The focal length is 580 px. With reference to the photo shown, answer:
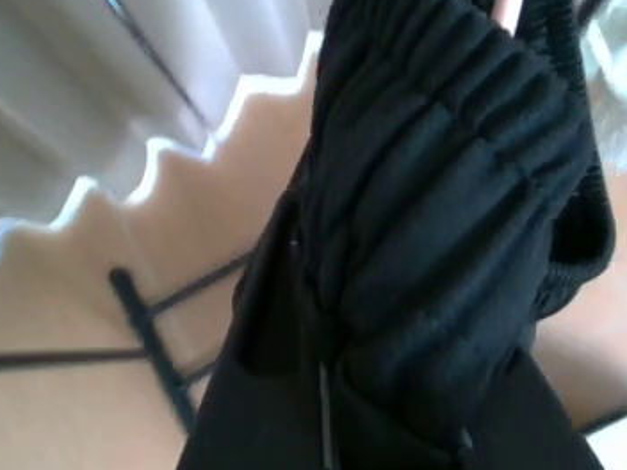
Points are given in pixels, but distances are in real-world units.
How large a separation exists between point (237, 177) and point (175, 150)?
0.539 feet

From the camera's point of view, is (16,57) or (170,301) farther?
(170,301)

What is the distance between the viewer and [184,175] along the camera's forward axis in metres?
1.323

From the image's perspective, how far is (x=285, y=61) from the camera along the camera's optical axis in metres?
1.249

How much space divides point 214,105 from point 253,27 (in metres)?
0.221

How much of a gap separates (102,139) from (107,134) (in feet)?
0.049

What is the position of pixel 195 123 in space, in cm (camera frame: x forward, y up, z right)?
(125.6, 24.2, -25.8)

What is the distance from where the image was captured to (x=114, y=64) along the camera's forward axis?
967 mm

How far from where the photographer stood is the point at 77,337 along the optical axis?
126.4cm

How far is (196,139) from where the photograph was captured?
50.64 inches

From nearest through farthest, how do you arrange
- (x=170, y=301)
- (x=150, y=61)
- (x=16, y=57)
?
(x=16, y=57), (x=150, y=61), (x=170, y=301)

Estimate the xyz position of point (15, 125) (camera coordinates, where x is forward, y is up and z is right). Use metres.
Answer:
(0.944, 0.180, -0.491)

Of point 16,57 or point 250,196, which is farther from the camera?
point 250,196

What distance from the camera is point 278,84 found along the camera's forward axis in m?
1.349

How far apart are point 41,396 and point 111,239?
1.204ft

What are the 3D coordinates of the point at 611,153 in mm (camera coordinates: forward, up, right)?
(1122, 157, 578)

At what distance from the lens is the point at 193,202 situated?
130.6 cm

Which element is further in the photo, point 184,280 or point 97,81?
point 184,280

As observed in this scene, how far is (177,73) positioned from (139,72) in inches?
3.56

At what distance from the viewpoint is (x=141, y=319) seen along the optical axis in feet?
4.065

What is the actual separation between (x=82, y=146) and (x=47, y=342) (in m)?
0.457

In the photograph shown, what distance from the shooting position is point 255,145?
1.323 meters

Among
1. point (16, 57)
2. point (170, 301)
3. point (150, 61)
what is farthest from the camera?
point (170, 301)
